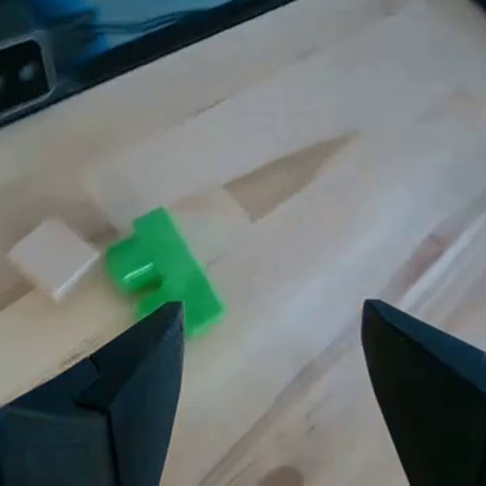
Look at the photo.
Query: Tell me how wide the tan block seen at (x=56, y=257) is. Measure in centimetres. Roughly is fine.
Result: 3
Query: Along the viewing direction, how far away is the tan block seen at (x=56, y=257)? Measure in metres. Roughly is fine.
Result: 0.20
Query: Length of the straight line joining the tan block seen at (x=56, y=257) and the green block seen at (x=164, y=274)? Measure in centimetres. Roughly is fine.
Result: 5
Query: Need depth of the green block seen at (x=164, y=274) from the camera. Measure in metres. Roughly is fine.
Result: 0.22
